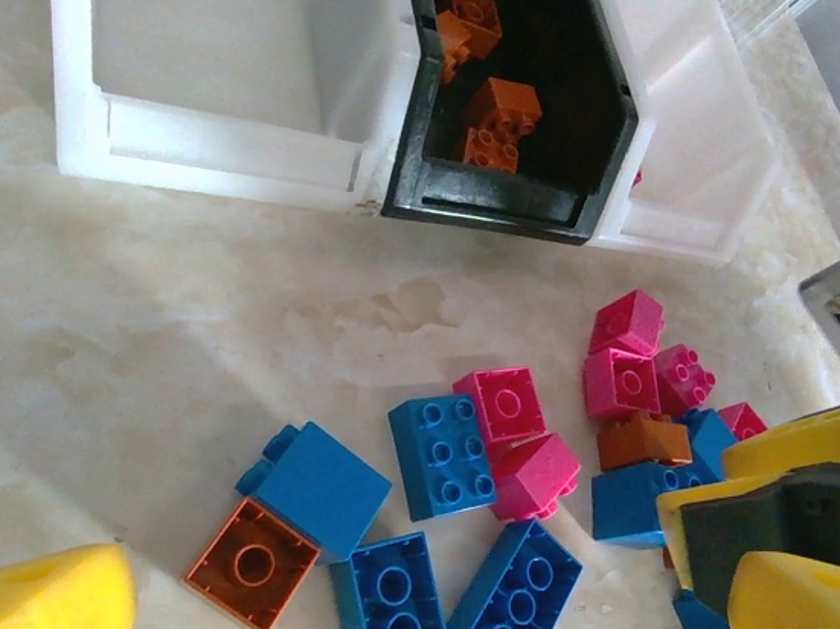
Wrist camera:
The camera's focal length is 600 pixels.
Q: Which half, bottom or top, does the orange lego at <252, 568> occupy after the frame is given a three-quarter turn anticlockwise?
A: Top
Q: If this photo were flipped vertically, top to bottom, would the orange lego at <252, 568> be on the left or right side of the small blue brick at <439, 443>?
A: Left
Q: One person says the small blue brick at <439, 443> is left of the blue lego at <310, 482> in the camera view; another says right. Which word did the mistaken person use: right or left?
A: Left
